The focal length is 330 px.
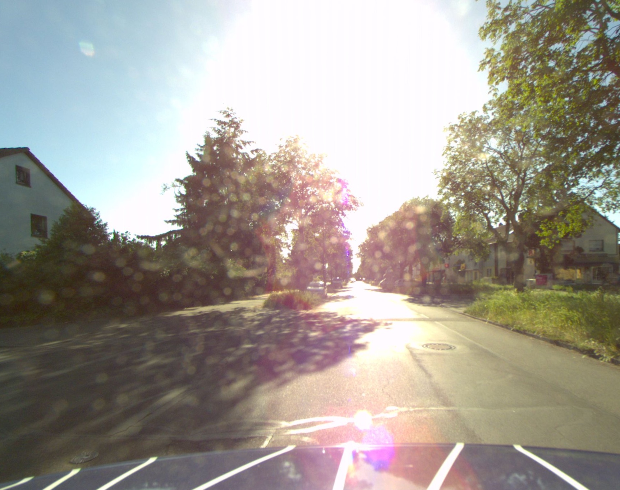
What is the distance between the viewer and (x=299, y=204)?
21.0m

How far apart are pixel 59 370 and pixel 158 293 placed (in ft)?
31.4

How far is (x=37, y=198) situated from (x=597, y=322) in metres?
27.1

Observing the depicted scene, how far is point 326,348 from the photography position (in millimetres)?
7627

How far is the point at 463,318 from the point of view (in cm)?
1285

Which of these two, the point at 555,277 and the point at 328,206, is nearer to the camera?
the point at 328,206

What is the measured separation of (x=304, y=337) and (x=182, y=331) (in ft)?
15.7

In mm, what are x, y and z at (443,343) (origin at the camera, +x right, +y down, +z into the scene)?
(3482, 2533, 7901)

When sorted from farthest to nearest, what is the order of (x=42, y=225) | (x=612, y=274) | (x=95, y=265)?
(x=612, y=274) > (x=42, y=225) > (x=95, y=265)

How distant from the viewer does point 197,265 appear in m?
20.1

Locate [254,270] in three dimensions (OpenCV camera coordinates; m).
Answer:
(-5.72, 2.89, 36.43)

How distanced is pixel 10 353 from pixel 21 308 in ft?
14.7

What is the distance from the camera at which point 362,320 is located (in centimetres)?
1274

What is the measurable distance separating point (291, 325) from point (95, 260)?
8099 millimetres

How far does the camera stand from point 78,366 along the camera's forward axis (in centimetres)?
705

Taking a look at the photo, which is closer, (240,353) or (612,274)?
(240,353)

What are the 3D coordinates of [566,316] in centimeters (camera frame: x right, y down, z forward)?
(648, 176, 735)

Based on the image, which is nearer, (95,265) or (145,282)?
(95,265)

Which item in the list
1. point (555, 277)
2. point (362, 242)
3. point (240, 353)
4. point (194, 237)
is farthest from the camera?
point (362, 242)

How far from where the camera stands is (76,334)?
1130cm

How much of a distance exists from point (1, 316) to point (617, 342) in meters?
18.2

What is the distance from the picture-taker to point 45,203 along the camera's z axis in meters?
22.0

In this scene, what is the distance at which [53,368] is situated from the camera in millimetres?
6967
